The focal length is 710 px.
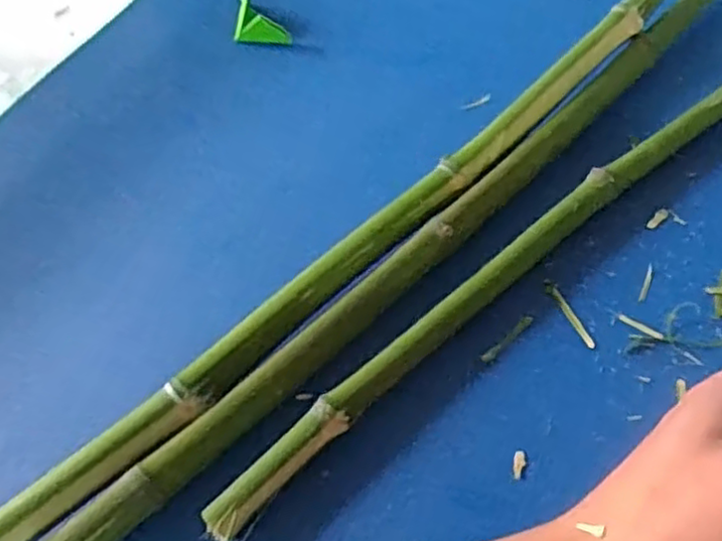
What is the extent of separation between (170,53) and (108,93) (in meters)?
0.048

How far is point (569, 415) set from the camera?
0.321 m

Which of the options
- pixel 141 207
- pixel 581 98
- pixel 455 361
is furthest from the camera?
pixel 141 207

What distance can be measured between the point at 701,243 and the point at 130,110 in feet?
1.195

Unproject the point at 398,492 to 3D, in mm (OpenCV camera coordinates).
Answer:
(19, 102, 328)

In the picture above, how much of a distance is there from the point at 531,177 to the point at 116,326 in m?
0.238

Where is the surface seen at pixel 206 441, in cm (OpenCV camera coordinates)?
(-6.6, 7.7, 34.3)

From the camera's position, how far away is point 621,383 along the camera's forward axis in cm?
32.2

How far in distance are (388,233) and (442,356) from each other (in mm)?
72

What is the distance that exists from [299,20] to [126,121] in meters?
0.132

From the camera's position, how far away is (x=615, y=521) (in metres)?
0.221

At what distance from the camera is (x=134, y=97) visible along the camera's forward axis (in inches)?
19.61

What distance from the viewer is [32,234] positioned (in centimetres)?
45.6

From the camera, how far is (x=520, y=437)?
0.323 meters

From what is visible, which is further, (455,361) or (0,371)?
(0,371)

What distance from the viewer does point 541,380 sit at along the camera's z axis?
333 mm

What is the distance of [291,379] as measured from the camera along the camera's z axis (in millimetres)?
356

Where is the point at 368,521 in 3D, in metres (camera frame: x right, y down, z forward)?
(0.006, 0.113, 0.326)

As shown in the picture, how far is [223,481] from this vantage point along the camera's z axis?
0.337 metres

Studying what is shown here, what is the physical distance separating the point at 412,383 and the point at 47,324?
207mm

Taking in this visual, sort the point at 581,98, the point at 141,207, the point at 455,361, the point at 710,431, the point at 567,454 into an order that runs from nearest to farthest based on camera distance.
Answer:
the point at 710,431 < the point at 567,454 < the point at 455,361 < the point at 581,98 < the point at 141,207

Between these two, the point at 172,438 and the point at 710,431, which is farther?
the point at 172,438
